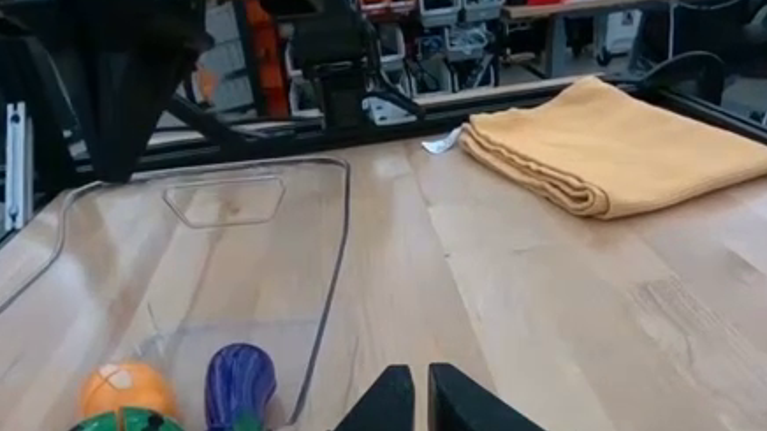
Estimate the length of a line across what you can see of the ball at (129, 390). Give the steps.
True size ≈ 4.0 cm
Endpoints: (83, 389), (173, 391)
Apparent size = √((173 − 83)² + (391 − 389)²) = 90 px
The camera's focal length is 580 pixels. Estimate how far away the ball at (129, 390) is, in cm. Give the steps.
Distance = focal length × true size ÷ apparent size = 580 × 4.0 ÷ 90 = 25.8 cm
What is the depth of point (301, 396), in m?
0.292
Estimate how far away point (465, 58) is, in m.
1.623
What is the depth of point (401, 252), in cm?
40.7
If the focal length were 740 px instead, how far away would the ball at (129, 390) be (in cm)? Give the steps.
Distance = focal length × true size ÷ apparent size = 740 × 4.0 ÷ 90 = 32.9 cm
